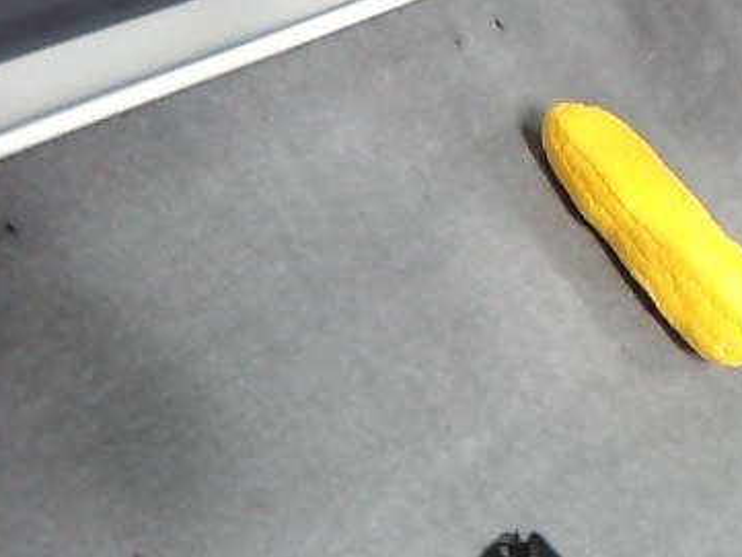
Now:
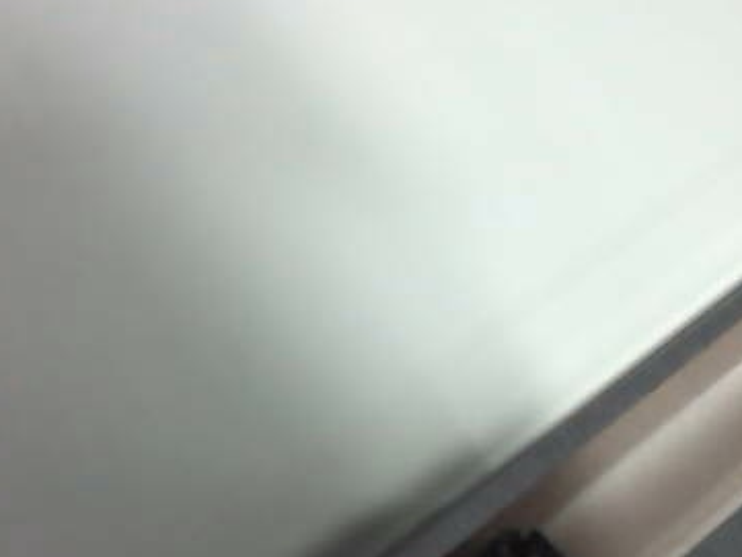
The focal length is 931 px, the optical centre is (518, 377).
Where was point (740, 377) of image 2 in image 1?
out of view
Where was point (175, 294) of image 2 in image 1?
out of view
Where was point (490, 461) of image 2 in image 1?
out of view
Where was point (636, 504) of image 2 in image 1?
out of view
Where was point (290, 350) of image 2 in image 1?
out of view
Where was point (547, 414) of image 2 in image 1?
out of view
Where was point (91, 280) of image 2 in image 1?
out of view
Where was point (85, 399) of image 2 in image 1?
out of view
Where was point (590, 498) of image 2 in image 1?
out of view
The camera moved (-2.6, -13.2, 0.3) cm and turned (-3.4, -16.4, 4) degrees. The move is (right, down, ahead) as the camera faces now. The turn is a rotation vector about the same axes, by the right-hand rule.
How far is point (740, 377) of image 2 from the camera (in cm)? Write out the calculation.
In image 1: out of view, so can't triangulate
Depth by eye ≈ 14.7 cm
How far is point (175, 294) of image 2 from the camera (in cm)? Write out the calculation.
In image 1: out of view, so can't triangulate
Depth by eye ≈ 12.5 cm
